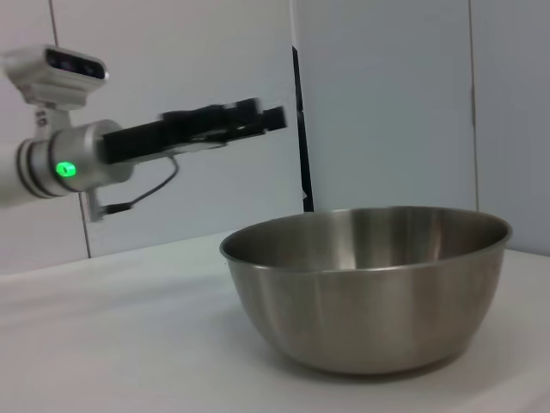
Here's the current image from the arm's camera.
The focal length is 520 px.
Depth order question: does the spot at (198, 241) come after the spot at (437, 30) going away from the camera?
Yes.
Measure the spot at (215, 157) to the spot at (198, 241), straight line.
About 15.2 cm.
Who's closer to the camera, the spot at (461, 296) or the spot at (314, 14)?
The spot at (461, 296).
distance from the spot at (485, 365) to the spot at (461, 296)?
About 8.0 cm.
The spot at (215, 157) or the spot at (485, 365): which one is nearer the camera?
The spot at (485, 365).
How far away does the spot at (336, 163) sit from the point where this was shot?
About 94.9 cm.
